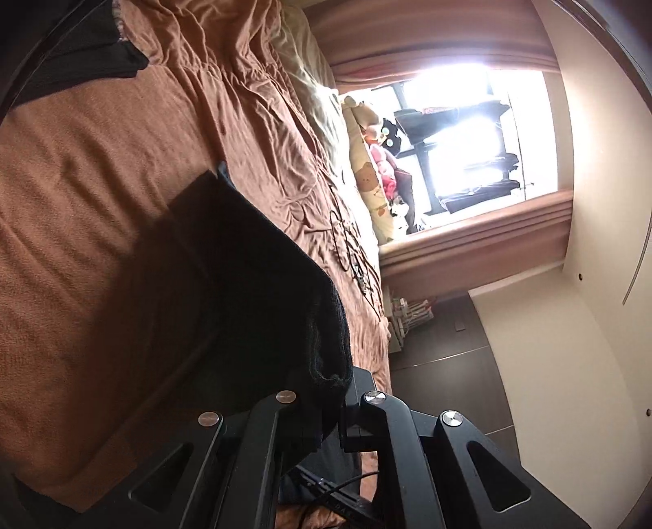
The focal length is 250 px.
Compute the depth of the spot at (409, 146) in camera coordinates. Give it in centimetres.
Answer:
205.6
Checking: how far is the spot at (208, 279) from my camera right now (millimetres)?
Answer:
240
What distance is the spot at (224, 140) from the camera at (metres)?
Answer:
0.347
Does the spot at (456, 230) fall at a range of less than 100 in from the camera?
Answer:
Yes.
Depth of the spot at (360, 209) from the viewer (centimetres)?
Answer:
141.8
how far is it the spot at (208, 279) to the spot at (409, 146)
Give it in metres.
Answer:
2.412
